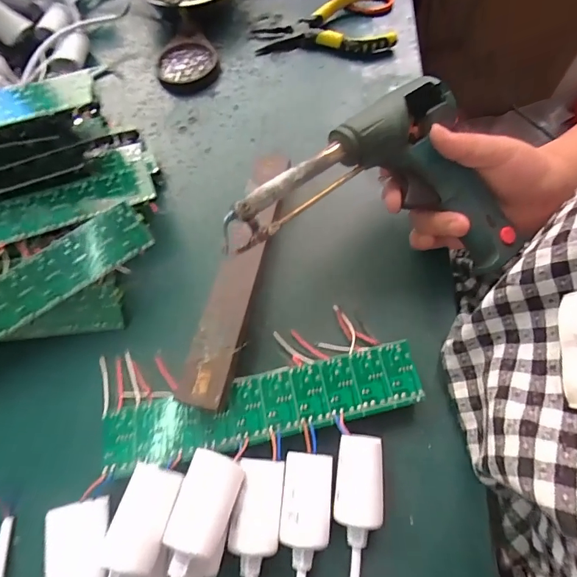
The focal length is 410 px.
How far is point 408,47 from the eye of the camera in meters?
0.395

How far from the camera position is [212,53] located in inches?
16.06

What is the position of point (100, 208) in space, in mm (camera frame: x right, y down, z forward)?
(-142, -63, 307)

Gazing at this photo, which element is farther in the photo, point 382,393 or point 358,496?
point 382,393

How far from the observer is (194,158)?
371mm

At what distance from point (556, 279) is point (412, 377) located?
0.106 meters

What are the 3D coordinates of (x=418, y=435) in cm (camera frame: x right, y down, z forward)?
(8.5, 9.3, 27.6)

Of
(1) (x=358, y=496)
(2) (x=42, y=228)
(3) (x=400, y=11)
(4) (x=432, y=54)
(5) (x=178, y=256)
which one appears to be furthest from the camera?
(4) (x=432, y=54)

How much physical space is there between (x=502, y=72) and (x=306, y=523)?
0.992 metres

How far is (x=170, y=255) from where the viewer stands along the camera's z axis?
1.165 ft

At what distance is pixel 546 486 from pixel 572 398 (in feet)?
0.147

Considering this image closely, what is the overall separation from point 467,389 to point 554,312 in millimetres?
75

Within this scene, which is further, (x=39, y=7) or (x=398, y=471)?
(x=39, y=7)

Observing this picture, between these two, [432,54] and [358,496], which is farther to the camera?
[432,54]

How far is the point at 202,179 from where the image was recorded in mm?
369

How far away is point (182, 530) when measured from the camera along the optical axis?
0.224 meters

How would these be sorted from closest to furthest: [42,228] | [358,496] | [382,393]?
1. [358,496]
2. [382,393]
3. [42,228]

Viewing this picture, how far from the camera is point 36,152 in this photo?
1.002 feet

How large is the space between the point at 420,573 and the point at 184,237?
0.289 metres

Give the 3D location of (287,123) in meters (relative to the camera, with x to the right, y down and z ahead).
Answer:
(-0.001, -0.163, 0.377)

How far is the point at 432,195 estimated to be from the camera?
26.6 cm

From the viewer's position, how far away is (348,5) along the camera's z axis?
409 mm

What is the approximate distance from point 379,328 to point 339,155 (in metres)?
0.130
